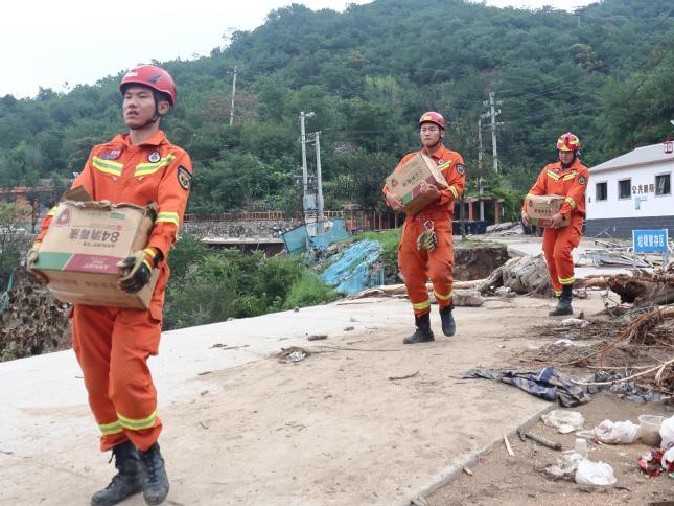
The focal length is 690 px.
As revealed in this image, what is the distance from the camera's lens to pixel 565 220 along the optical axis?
275 inches

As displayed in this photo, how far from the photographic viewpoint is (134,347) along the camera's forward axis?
8.64 ft

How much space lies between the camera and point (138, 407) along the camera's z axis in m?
2.64

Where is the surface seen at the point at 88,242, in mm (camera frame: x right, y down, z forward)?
(-964, -42, 2617)

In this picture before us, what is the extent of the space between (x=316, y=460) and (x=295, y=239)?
34.2 m

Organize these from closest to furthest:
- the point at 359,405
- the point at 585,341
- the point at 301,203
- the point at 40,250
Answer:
the point at 40,250, the point at 359,405, the point at 585,341, the point at 301,203

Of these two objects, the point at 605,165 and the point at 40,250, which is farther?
the point at 605,165

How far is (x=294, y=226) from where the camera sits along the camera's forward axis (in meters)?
42.6

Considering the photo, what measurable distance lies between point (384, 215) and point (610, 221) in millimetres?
13936

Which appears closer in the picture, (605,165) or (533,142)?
(605,165)

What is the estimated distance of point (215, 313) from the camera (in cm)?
2049

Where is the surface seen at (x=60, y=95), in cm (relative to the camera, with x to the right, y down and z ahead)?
(-3116, -1768, 7499)

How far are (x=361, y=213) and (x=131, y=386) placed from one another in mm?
40886

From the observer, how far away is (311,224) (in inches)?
1534

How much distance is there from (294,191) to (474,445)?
44.5 meters

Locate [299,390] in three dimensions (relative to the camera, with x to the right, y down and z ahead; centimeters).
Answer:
(-25, 87, 444)

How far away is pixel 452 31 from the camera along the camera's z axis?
74.8 metres

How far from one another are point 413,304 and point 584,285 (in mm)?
2549

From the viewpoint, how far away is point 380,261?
25954 millimetres

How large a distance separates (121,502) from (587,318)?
515 centimetres

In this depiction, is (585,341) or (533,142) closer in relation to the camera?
(585,341)

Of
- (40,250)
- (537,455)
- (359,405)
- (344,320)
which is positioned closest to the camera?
(40,250)

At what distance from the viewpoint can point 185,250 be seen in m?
30.4
